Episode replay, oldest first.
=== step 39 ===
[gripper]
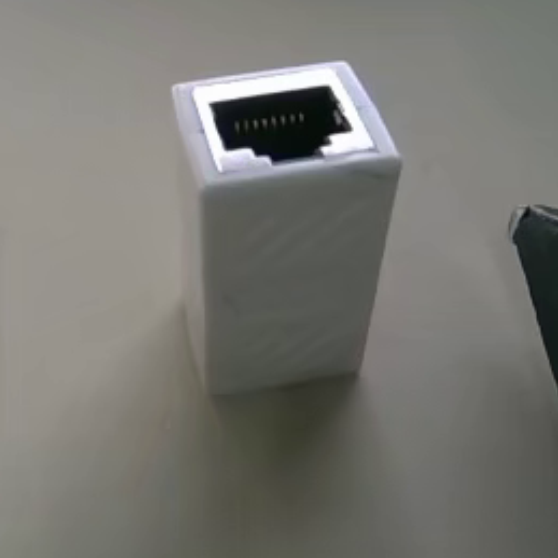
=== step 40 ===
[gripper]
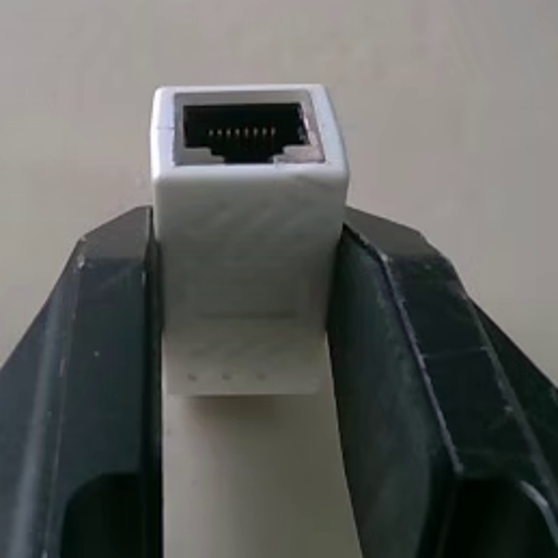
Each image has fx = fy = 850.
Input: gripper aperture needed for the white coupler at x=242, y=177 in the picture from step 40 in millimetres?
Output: 19 millimetres
